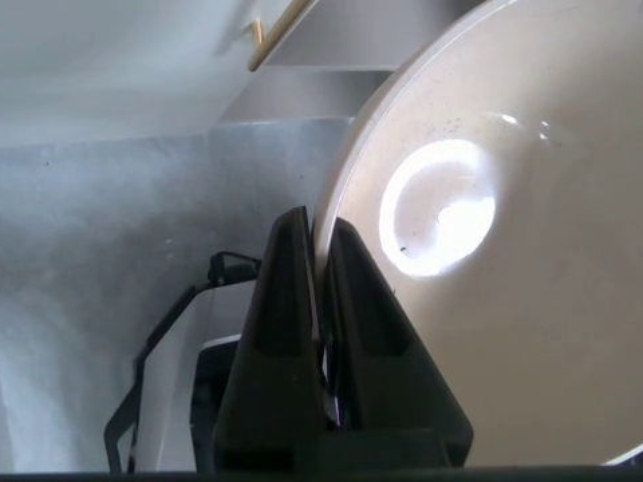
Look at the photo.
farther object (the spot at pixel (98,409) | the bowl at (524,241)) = spot at pixel (98,409)
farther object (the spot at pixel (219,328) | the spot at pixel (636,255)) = spot at pixel (219,328)
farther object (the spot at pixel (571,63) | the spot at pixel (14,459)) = spot at pixel (14,459)
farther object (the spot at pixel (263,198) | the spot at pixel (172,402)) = spot at pixel (263,198)
